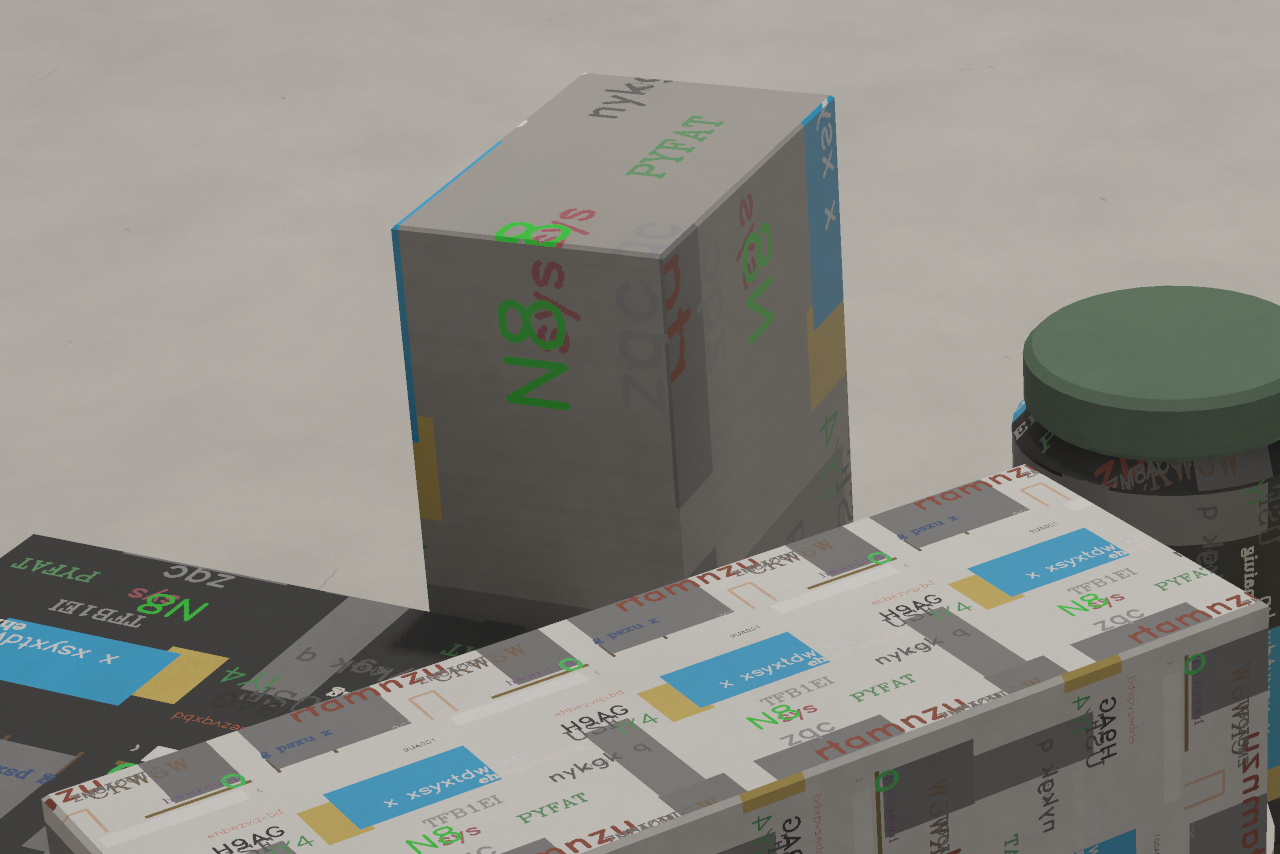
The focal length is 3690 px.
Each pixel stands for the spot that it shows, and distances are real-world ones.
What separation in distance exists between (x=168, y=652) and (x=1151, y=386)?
22.4 centimetres

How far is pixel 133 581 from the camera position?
33.31 inches

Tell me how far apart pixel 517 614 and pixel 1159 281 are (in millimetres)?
401

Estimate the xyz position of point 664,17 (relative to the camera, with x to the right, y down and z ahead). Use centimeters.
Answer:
(0.9, -15.7, 141.7)

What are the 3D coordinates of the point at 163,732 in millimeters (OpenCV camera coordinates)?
(-101, 65, 782)

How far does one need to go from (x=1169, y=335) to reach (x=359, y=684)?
0.648ft

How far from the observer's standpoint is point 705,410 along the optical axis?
0.793 metres

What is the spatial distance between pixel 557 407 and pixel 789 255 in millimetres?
73

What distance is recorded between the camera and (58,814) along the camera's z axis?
495 mm

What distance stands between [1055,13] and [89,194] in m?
0.372

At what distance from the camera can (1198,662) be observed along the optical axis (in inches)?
20.59

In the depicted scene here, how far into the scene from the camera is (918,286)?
3.827 feet

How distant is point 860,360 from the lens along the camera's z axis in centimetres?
111.8

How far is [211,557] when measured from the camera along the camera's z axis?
3.369 ft

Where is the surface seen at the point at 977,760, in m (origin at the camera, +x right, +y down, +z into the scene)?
(0.046, 0.046, 0.507)

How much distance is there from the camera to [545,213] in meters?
0.787

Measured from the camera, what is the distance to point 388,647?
81.0cm

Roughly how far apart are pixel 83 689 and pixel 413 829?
1.080 feet
